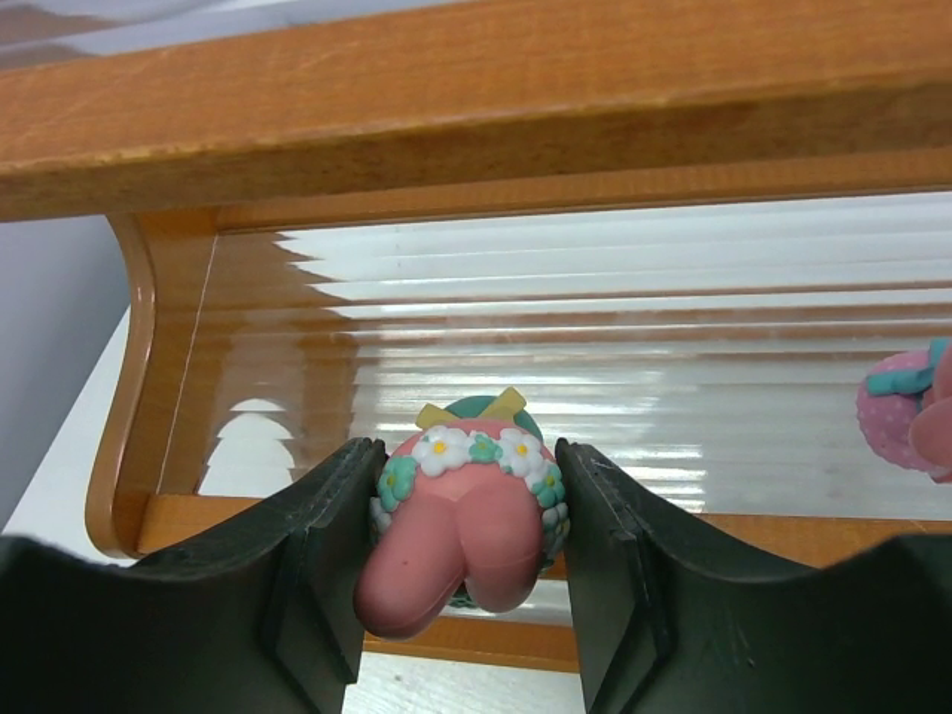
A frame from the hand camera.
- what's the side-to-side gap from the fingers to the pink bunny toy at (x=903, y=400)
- right by 115 millimetres
